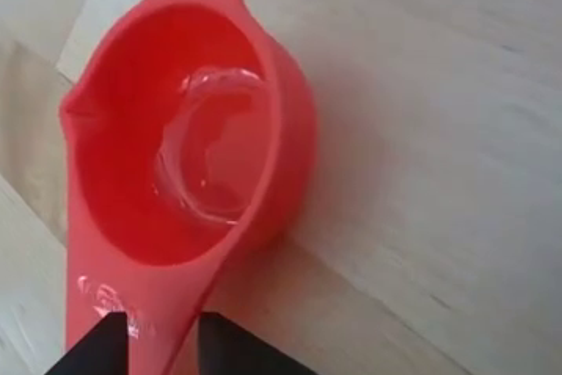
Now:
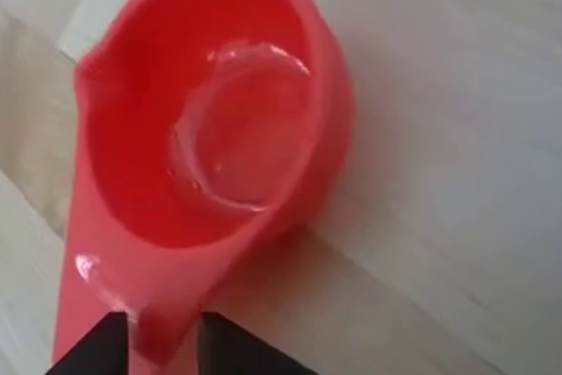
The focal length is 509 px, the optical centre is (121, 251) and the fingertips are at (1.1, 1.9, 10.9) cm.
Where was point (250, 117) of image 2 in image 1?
[227, 135]
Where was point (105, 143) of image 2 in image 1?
[94, 171]
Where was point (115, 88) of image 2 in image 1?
[98, 120]
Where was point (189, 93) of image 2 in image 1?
[169, 118]
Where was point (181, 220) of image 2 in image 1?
[169, 237]
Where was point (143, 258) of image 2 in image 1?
[134, 275]
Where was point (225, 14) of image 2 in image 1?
[192, 45]
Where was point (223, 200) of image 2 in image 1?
[207, 214]
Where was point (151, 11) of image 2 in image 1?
[123, 49]
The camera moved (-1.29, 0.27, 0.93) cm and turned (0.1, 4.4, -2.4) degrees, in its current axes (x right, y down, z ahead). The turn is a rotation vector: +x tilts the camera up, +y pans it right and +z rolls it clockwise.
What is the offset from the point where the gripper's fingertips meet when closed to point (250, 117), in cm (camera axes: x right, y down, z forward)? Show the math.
In image 1: (227, 135)
Lens distortion: small
With the camera's turn undone = (227, 135) rotated by (-0.1, -4.4, 2.4) degrees = (191, 141)
Parallax in x = 191 − 250 = -59 px
Pixels from centre = 191 − 121 = 70 px
Depth = (focal length × move right − pixels from centre × move ahead) ÷ parallax = (509 × (-1.29) − 70 × 0.93) ÷ (-59) = (-656.61 − 65.1) ÷ (-59) = -721.71 ÷ (-59) = 12.2 cm
Right of the camera = (x − centre x) × depth ÷ focal length = (250 − 121) × 12.2 ÷ 509 = 3.1 cm
Down from the camera = (y − centre y) × depth ÷ focal length = (117 − 251) × 12.2 ÷ 509 = -3.2 cm
From the fingertips = (right, down, depth) − fingertips = (3.1, -3.2, 12.2) − (1.1, 1.9, 10.9) = (2.0, -5.1, 1.3) cm
Between the fingers? no
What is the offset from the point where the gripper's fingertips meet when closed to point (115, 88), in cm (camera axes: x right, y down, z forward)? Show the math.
In image 1: (98, 120)
Lens distortion: small
With the camera's turn undone = (98, 120) rotated by (-0.1, -4.4, 2.4) degrees = (64, 118)
Parallax in x = 64 − 115 = -51 px
Pixels from centre = 64 − 121 = -57 px
Depth = (focal length × move right − pixels from centre × move ahead) ÷ parallax = (509 × (-1.29) − (-57) × 0.93) ÷ (-51) = (-656.61 − (-53.01)) ÷ (-51) = -603.6 ÷ (-51) = 11.8 cm
Right of the camera = (x − centre x) × depth ÷ focal length = (115 − 121) × 11.8 ÷ 509 = -0.1 cm
Down from the camera = (y − centre y) × depth ÷ focal length = (88 − 251) × 11.8 ÷ 509 = -3.8 cm
From the fingertips = (right, down, depth) − fingertips = (-0.1, -3.8, 11.8) − (1.1, 1.9, 10.9) = (-1.2, -5.7, 0.9) cm
Between the fingers? no
